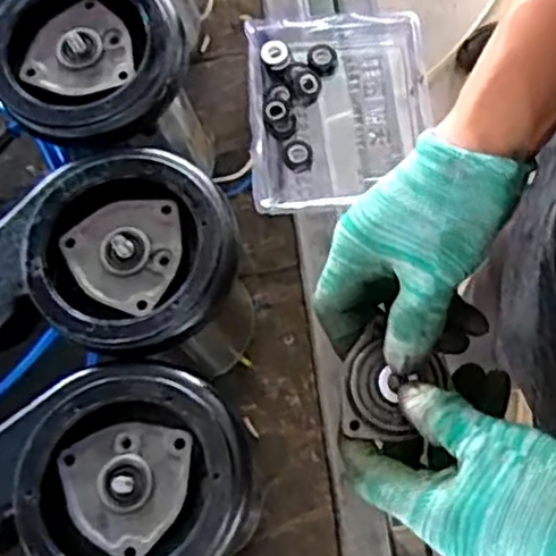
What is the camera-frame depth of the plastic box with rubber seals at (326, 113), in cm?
63.3
